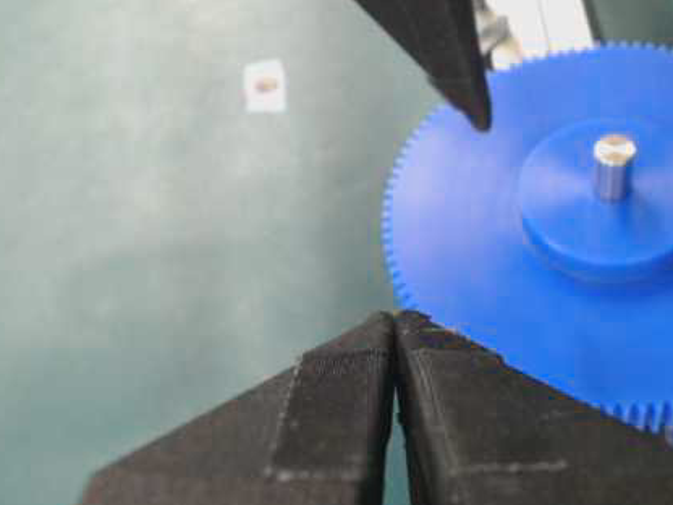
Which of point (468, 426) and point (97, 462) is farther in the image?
point (97, 462)

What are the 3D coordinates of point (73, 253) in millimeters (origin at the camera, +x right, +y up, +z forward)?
(-106, 0, 431)

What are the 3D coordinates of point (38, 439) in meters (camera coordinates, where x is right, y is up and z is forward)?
(-0.108, -0.068, 0.384)

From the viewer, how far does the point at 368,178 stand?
425mm

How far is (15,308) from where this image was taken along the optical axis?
420mm

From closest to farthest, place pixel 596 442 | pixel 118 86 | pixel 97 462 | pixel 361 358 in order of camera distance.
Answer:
pixel 596 442 → pixel 361 358 → pixel 97 462 → pixel 118 86

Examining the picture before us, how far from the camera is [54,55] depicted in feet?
1.637

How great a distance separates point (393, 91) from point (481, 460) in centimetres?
36.2

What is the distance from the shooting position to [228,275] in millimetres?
411

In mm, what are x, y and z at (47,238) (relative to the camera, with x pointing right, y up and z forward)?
(-118, 5, 438)

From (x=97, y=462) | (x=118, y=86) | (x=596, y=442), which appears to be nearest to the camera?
(x=596, y=442)

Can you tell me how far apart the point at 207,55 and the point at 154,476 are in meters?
0.406

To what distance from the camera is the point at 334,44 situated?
18.56 inches

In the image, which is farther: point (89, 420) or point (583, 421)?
point (89, 420)

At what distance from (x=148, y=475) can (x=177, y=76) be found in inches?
15.75

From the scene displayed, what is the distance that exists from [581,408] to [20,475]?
1.005 ft

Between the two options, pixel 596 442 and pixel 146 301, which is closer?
pixel 596 442

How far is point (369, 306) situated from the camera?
1.283 feet

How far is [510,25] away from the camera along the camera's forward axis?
1.430 feet

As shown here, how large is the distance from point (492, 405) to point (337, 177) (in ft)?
1.050

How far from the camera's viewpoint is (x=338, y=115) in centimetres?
44.7

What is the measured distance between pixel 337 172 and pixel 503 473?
34.1cm

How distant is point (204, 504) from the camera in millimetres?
88
